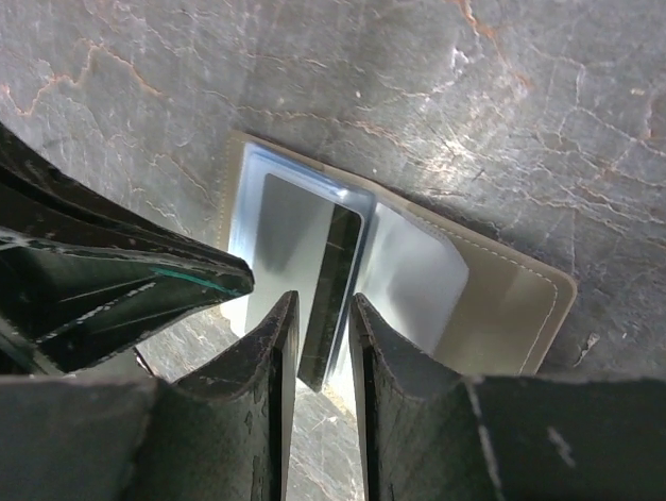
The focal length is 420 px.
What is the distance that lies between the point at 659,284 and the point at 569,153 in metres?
0.044

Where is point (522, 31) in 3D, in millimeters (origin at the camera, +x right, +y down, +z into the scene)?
(55, -64, 122)

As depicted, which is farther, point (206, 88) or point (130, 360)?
point (130, 360)

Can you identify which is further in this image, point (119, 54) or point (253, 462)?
point (119, 54)

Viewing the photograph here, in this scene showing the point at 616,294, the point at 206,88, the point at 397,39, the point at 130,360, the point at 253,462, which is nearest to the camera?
the point at 253,462

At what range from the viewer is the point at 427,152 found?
0.146 metres

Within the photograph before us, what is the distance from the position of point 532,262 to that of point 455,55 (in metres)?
0.071

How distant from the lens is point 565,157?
0.122 m

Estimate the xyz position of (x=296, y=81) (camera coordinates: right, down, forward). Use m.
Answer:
(-0.015, -0.070, 0.173)

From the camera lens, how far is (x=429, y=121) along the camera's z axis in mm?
143

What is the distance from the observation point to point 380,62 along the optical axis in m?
0.149

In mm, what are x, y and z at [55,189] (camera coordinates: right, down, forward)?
(-94, -21, 139)

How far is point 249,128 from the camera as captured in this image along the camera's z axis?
0.195 m

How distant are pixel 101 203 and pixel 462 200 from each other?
12.9 centimetres

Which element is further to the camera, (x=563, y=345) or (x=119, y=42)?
(x=119, y=42)

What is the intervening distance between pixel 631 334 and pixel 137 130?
0.263m

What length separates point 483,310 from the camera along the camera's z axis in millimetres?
145

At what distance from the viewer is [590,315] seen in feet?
0.415

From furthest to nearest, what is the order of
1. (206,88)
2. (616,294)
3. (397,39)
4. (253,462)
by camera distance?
1. (206,88)
2. (397,39)
3. (616,294)
4. (253,462)

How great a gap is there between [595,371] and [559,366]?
0.010m

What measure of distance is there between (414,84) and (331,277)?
7.8 centimetres

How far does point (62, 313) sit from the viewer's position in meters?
0.149

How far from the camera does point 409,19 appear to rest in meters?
0.140
